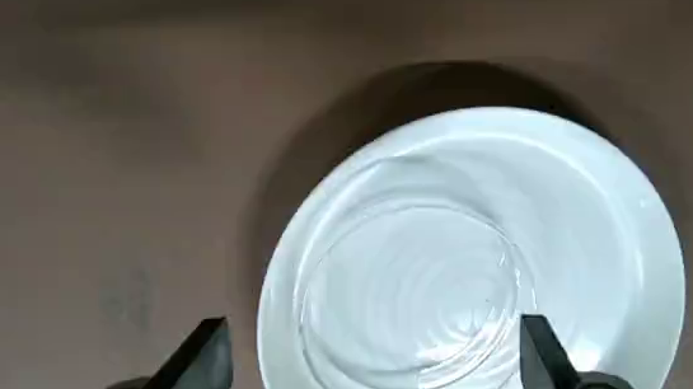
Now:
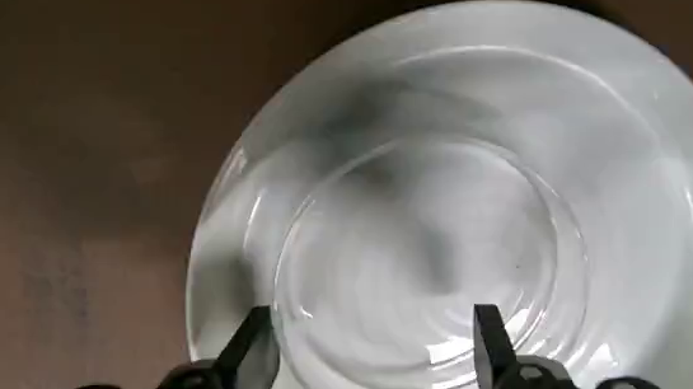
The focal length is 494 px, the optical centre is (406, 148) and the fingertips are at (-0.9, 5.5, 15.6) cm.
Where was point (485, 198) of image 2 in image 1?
[466, 250]
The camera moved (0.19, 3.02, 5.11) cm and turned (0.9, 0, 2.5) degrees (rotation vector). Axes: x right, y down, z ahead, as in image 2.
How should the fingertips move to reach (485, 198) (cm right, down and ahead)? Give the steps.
Match in image 1: (466, 250)
Lens distortion: small
Corrected for the turn = (466, 250) rotated by (-0.9, 0, -2.5) degrees = (471, 255)
Shift in y = 255 - 198 = 57 px
Pixels from centre = 255 - 148 = 107 px
Depth = (focal length * move down - pixels from centre * move ahead) / shift = (494 * 3.02 - 107 * 5.11) / 57 = (1491.88 - 546.77) / 57 = 945.11 / 57 = 16.6 cm
Right of the camera = (x - centre x) * depth / focal length = (485 - 406) * 16.6 / 494 = 2.7 cm
Down from the camera = (y - centre y) * depth / focal length = (198 - 148) * 16.6 / 494 = 1.7 cm
Offset = (right, down, depth) - fingertips = (2.7, 1.7, 16.6) - (-0.9, 5.5, 15.6) = (3.6, -3.8, 1.0) cm
Would closing now pinch that exact spot? no
